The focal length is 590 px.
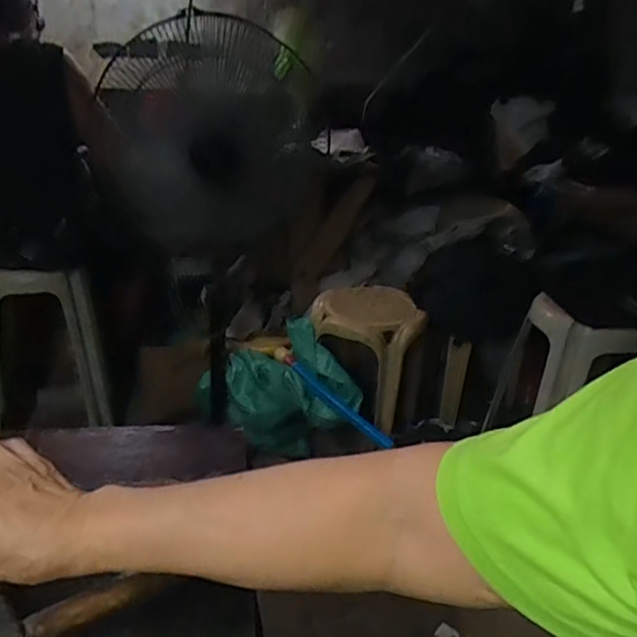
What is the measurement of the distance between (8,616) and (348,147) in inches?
70.96

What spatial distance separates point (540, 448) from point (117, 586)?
297mm

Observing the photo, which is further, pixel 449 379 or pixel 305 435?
pixel 449 379

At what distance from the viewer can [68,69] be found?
139.8cm

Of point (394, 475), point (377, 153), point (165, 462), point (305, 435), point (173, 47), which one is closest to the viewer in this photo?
point (394, 475)

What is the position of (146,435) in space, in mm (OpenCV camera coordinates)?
(-169, 114, 579)

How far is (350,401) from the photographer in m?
1.50

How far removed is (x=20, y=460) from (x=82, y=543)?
0.281 ft

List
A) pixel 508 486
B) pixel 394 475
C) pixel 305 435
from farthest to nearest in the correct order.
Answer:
1. pixel 305 435
2. pixel 394 475
3. pixel 508 486

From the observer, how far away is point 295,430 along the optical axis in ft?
5.04

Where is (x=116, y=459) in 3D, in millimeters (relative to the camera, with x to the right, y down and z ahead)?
(-189, 132, 552)

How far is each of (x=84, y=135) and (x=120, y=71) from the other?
1045mm

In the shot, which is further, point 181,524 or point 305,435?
point 305,435

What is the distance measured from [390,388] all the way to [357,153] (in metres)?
0.88

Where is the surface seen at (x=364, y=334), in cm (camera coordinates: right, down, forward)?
(11.9, 4.1, 152.5)

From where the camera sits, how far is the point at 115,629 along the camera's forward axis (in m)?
0.39

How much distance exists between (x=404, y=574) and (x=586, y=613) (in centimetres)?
11.2

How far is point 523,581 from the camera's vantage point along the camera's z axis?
0.26 meters

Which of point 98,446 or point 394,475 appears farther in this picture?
point 98,446

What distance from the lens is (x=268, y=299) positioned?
1.91 metres

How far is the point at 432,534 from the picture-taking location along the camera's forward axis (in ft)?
1.08

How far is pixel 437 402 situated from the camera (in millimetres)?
1772

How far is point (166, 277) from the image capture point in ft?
5.83
